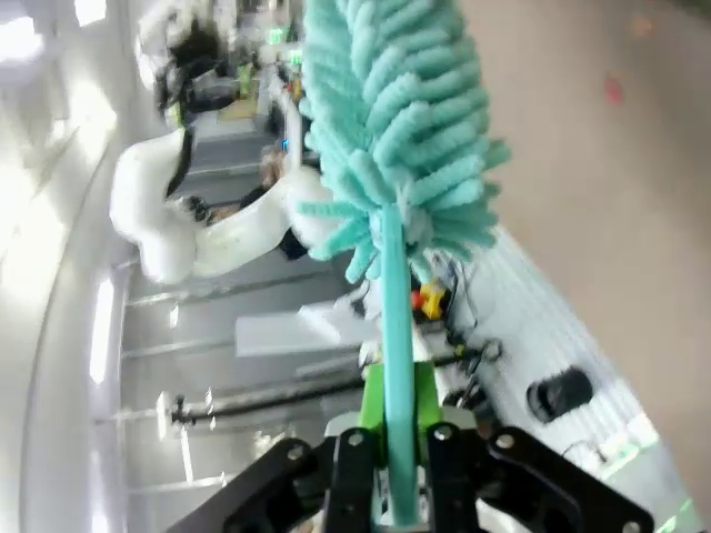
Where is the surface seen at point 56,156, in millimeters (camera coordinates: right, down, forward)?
(-2175, -908, 2382)

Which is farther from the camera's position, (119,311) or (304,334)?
(119,311)

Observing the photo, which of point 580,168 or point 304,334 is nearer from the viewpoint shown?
point 580,168

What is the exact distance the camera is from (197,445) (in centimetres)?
281.6

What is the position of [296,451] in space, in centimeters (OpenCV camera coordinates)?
(-1.3, 4.5, 9.8)

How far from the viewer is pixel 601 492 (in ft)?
0.225

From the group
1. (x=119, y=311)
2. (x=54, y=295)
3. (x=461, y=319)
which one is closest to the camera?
(x=461, y=319)

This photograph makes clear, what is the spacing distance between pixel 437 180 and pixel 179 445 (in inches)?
126.56

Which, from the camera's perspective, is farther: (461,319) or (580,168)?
(461,319)

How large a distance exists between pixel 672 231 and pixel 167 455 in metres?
3.230

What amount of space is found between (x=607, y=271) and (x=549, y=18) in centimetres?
30.1

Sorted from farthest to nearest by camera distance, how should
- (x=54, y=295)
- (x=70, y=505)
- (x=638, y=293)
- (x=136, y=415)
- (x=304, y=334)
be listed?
(x=136, y=415)
(x=54, y=295)
(x=70, y=505)
(x=304, y=334)
(x=638, y=293)

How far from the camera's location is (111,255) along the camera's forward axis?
347.9cm

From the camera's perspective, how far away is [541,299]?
2.190 ft

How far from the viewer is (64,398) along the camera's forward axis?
2.086 m

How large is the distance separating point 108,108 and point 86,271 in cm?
202.8

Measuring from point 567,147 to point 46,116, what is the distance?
3179mm

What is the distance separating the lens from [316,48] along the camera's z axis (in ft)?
0.476

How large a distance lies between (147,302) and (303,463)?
3.930 metres

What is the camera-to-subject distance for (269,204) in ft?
2.853

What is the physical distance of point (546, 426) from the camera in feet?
2.231

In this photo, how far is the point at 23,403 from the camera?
5.181 ft

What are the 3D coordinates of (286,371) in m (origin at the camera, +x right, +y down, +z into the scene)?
(-0.531, 0.832, 3.472)
